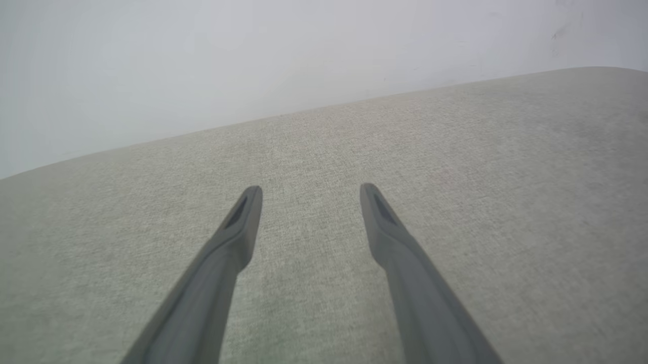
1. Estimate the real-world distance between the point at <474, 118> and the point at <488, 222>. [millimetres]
149 mm
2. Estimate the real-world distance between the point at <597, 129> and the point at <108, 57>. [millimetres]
676 mm
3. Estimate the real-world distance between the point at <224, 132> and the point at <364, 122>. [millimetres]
173 mm
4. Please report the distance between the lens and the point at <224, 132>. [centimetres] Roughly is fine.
31 cm
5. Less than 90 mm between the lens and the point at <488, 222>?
no
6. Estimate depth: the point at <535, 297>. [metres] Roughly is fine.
0.11 m
